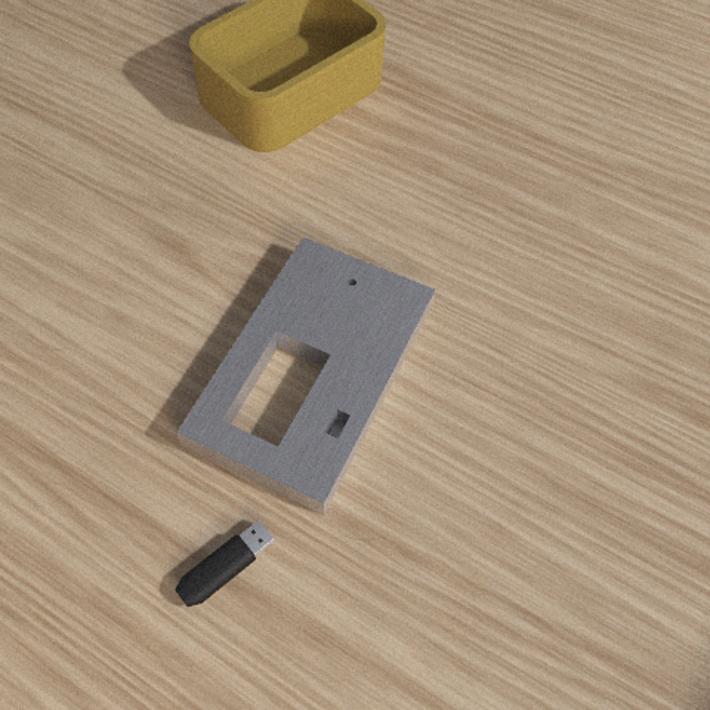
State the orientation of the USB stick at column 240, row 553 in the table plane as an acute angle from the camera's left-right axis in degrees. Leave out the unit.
41
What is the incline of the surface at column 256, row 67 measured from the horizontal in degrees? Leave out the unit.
1
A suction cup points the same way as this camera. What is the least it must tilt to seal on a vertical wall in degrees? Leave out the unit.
60
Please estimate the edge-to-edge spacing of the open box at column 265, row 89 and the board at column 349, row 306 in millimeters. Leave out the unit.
84
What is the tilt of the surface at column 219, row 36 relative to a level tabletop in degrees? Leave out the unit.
90
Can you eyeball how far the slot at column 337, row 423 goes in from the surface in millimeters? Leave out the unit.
12
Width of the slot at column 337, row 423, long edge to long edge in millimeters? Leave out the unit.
7
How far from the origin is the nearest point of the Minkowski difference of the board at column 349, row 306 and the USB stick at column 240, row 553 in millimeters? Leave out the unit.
18
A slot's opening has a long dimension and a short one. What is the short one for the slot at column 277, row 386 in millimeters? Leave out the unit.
32
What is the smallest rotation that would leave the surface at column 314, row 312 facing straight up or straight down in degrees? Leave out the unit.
0
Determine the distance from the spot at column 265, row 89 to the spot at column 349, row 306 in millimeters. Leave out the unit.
188
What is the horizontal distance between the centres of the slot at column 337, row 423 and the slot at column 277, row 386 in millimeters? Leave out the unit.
37
